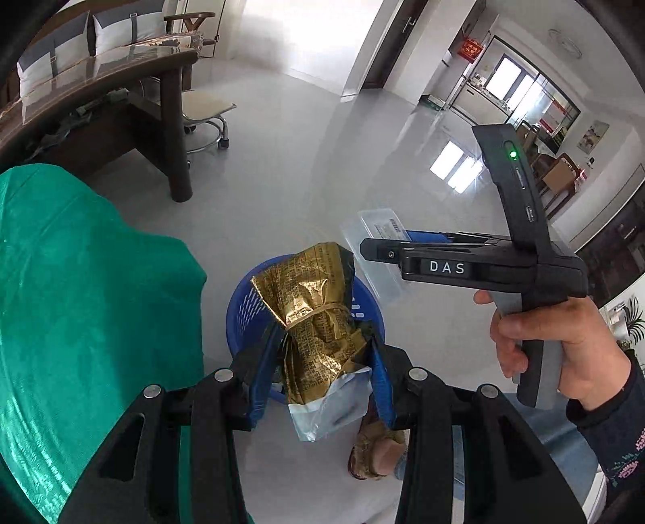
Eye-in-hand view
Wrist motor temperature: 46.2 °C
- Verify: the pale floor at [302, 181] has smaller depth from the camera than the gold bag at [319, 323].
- no
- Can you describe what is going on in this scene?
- A gripper is holding a crinkled gold and white packet above a blue basket on a shiny pale floor. A person's hand holds another black device on the right, and a green covering fills the left side. Wooden furniture with cushions and a bright room with windows can be seen in the background.
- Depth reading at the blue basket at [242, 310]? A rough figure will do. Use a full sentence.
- From the viewpoint of this photo, the blue basket at [242, 310] is 38 centimeters away.
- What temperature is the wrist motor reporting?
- 46.2 °C
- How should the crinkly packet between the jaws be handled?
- Hold it gently but securely around the middle so the thin wrapping doesn't tear or slip.
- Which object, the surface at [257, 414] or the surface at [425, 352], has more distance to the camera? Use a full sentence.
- Between the surface at [257, 414] and the surface at [425, 352], the more distant from the lens is the surface at [425, 352].
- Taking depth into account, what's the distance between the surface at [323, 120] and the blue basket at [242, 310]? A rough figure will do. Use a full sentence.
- Taking depth into account, the surface at [323, 120] and the blue basket at [242, 310] are 136 centimeters apart.
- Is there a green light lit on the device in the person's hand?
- Yes, a small green light is lit near its top.
